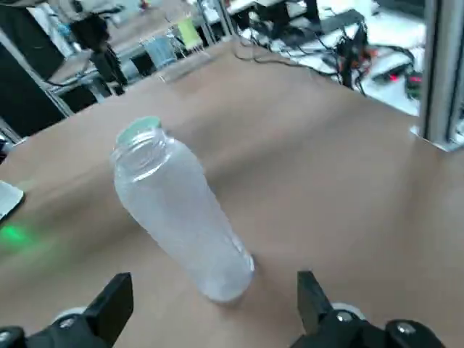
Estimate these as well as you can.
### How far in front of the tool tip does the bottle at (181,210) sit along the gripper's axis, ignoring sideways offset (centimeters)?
11.7 cm

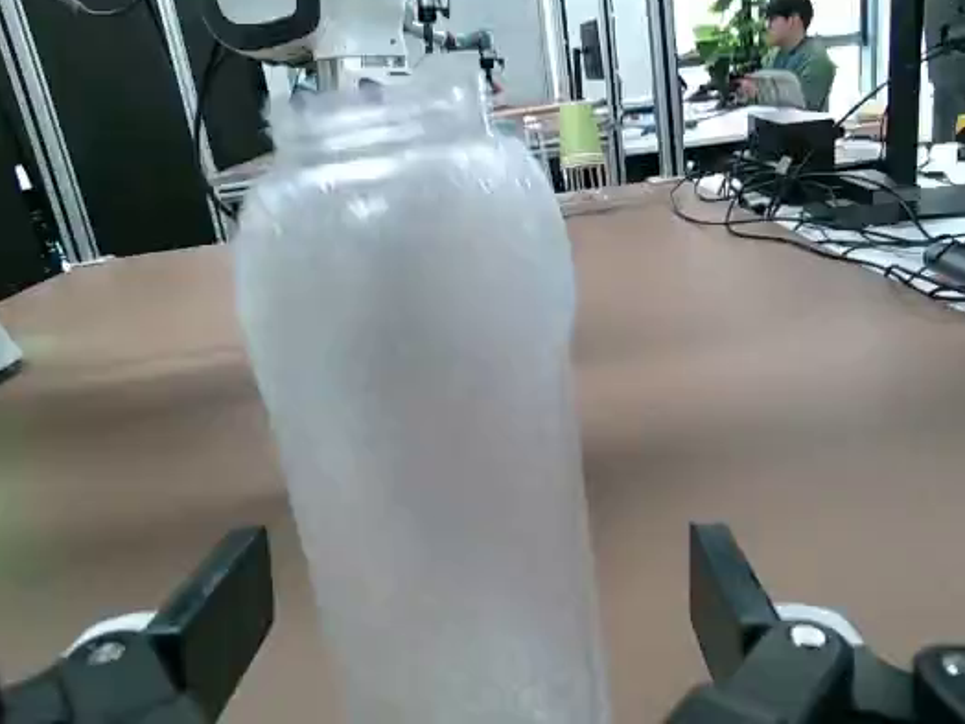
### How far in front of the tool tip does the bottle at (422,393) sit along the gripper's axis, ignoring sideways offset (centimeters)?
0.8 cm

